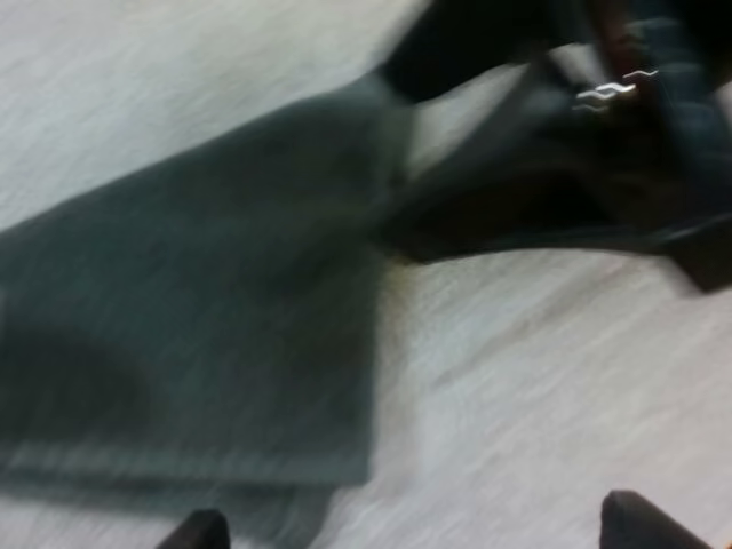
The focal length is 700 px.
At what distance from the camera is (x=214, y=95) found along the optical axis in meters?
0.374

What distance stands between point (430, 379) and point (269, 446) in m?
0.085

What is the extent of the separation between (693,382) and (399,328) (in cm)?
16.6

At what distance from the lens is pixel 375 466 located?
12.69 inches

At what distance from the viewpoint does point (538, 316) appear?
1.220 ft

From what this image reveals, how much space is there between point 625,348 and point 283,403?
187mm

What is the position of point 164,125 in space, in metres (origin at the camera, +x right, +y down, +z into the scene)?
(-0.111, -0.082, 0.360)

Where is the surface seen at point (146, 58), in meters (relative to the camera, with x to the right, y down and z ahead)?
(-0.124, -0.120, 0.372)

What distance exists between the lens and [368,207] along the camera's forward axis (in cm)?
37.1

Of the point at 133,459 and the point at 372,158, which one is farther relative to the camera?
the point at 372,158

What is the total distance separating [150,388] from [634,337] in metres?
0.251

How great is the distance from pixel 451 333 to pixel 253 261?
106 millimetres

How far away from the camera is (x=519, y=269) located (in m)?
0.380

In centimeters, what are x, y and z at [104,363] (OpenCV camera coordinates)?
(-12.2, 3.4, 31.0)

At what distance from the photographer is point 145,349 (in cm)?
31.6

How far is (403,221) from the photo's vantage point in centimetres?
20.0

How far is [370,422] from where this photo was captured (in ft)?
1.080

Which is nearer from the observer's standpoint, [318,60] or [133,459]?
[133,459]

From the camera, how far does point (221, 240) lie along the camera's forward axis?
34.4 centimetres

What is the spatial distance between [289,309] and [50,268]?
0.359 feet
